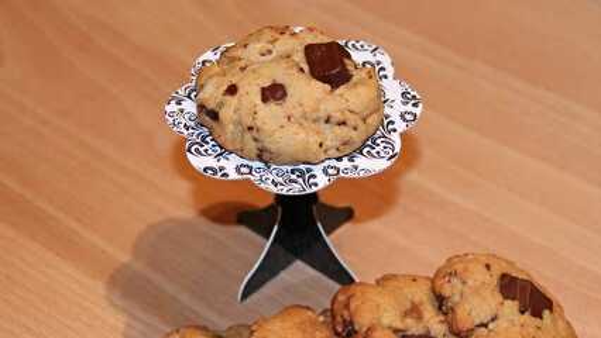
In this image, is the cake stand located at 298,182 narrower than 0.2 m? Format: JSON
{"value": true}
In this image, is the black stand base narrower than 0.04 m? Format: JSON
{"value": false}
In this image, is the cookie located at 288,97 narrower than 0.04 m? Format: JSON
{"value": false}
